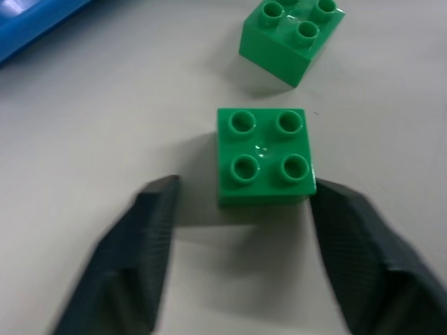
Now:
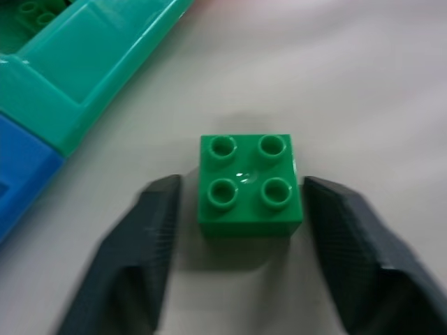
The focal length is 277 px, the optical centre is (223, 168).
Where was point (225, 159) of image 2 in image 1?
moved
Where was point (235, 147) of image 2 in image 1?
moved
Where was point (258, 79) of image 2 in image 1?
out of view
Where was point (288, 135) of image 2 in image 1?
moved
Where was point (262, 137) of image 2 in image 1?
moved
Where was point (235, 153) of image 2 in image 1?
moved
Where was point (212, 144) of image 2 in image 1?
moved
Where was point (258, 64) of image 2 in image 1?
out of view
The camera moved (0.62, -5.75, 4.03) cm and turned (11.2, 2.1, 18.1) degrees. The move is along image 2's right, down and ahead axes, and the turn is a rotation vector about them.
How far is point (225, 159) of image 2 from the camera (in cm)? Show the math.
Match in image 1: it moved, so can't triangulate
Estimated depth ≈ 9.0 cm
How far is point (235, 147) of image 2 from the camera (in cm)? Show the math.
Match in image 1: it moved, so can't triangulate
Estimated depth ≈ 9.2 cm
